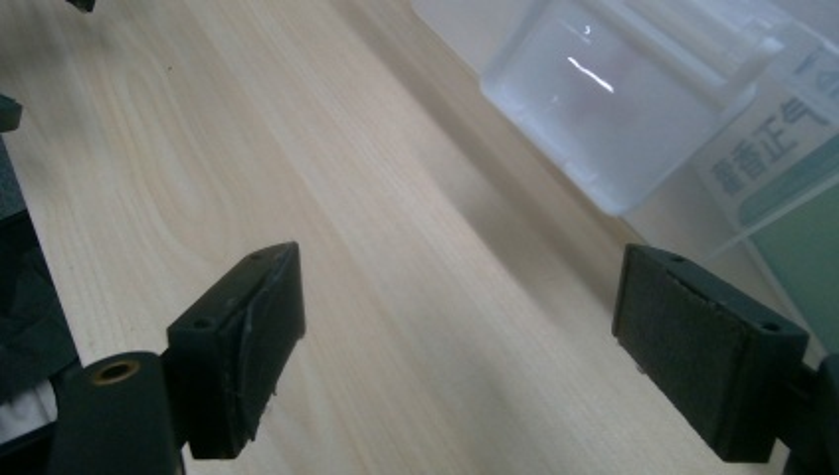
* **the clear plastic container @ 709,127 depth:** 107 mm
